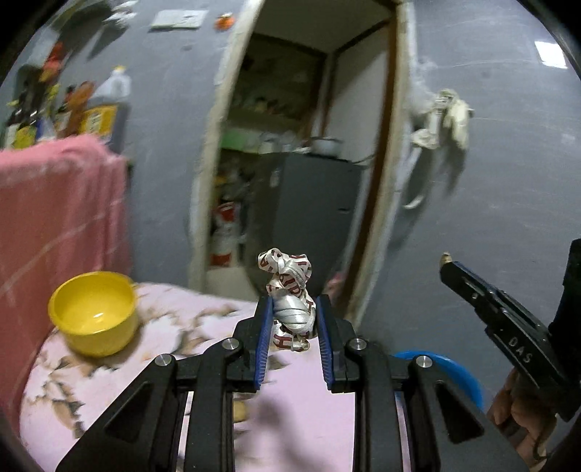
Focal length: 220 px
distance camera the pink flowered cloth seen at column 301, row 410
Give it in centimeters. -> 19.7 cm.
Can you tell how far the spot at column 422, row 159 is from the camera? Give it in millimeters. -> 770 mm.
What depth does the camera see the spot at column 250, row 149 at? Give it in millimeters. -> 1740 mm.
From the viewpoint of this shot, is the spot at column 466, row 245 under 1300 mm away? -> Yes.
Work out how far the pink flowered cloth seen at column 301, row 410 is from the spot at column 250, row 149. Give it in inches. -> 73.5 in.
